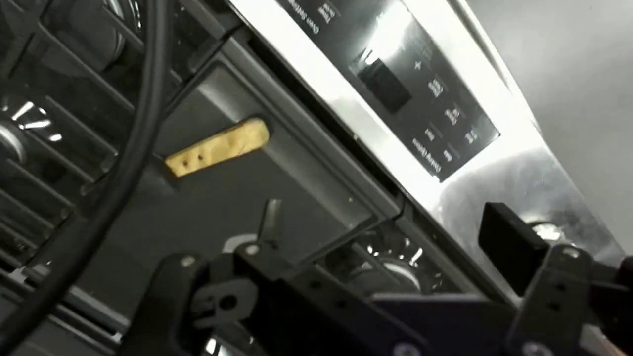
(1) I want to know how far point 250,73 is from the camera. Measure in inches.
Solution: 12.0 inches
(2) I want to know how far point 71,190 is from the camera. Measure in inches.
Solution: 17.5 inches
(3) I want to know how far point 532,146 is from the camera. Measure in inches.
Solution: 14.0 inches
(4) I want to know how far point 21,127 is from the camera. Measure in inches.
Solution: 15.4 inches
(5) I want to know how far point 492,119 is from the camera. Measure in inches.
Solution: 13.5 inches
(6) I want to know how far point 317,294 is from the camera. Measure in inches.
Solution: 3.5 inches
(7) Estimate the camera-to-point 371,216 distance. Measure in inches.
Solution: 15.2 inches
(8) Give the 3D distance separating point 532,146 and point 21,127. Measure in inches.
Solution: 20.9 inches
